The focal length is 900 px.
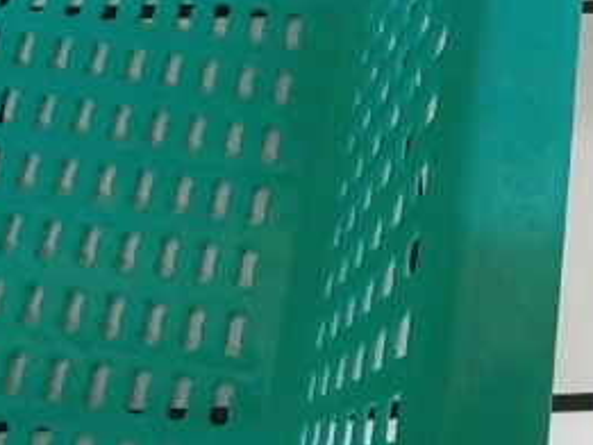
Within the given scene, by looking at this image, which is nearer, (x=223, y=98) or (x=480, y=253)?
(x=480, y=253)

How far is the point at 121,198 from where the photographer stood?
0.690 feet

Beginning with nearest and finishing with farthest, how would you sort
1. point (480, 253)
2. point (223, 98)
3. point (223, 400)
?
point (480, 253) < point (223, 400) < point (223, 98)

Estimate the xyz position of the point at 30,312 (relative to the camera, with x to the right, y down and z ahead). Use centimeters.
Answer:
(-5.7, 1.9, 20.3)

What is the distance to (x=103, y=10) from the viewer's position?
0.226 meters

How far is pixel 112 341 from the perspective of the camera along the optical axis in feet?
0.655

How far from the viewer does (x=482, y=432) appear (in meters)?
0.092

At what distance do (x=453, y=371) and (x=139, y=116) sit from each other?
13.9 cm

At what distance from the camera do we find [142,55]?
0.735 feet

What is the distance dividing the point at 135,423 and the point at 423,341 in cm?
10.9

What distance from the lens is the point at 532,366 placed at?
9.4 centimetres

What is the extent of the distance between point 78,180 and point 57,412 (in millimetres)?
52

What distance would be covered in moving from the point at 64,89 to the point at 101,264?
0.045 metres

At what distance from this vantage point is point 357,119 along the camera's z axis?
18.8cm

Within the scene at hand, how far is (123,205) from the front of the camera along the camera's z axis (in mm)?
210

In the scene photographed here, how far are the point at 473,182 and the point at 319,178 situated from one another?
10.5 centimetres

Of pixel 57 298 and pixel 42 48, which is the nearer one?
pixel 57 298

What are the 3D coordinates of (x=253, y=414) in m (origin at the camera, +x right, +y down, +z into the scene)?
(-0.009, 0.041, 0.193)

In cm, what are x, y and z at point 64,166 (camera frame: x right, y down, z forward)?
(-5.3, -1.3, 21.4)

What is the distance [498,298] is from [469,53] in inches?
1.22

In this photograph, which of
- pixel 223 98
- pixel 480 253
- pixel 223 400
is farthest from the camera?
pixel 223 98

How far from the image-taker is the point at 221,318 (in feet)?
0.657

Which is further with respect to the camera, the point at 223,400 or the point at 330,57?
the point at 330,57
